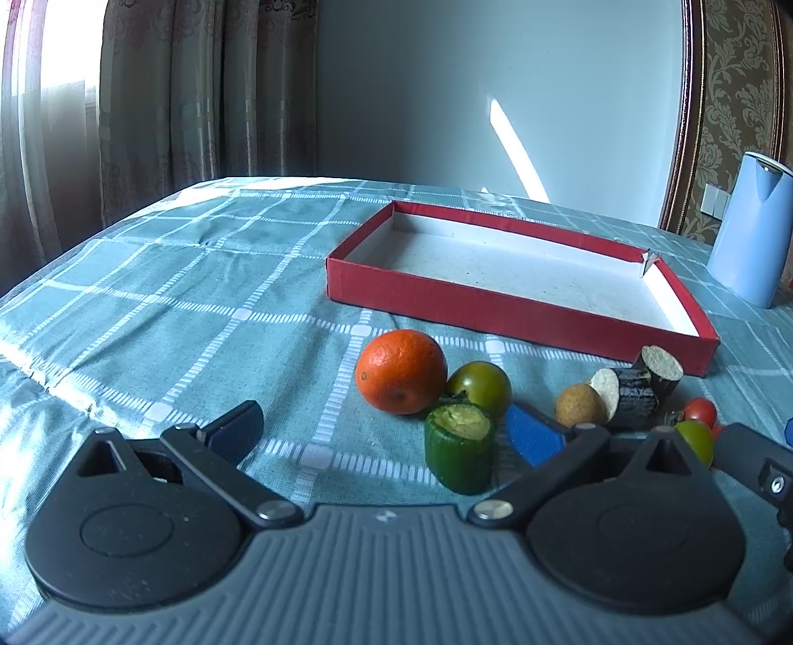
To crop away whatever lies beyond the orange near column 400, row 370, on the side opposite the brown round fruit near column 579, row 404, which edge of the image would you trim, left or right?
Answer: Left
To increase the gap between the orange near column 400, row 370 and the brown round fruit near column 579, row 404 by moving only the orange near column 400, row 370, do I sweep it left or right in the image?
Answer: Left
